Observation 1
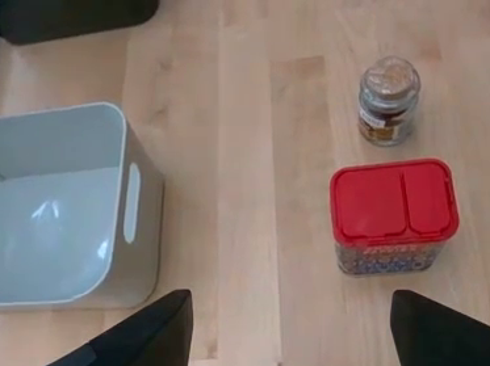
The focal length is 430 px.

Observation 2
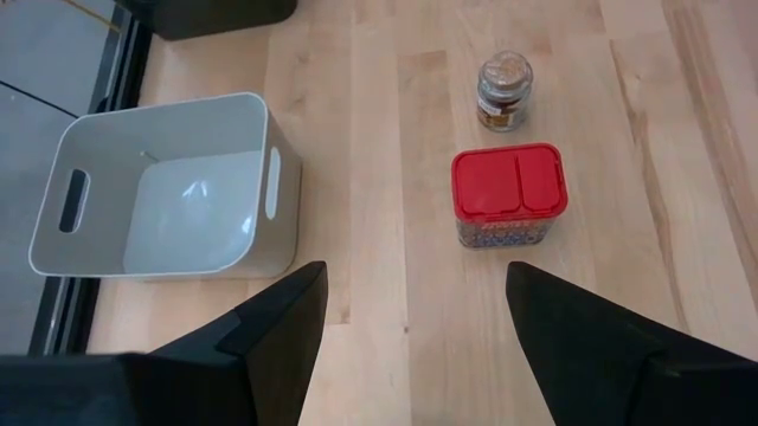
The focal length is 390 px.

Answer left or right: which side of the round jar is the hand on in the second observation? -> Left.
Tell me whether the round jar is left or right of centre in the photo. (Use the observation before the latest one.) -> Right.
